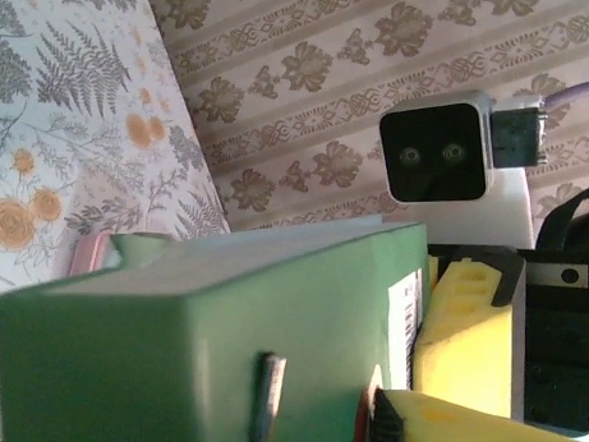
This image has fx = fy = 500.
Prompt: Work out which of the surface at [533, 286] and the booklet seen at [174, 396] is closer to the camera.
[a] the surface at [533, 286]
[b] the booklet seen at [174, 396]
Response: [b]

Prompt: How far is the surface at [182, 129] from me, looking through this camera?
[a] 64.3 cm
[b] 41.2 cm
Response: [a]

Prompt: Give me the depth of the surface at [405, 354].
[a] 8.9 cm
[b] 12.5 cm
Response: [b]

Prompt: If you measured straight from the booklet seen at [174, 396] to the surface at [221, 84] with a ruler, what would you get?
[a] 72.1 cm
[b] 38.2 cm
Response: [a]

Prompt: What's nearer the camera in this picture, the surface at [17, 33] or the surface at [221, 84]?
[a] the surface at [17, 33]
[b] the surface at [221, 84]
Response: [a]

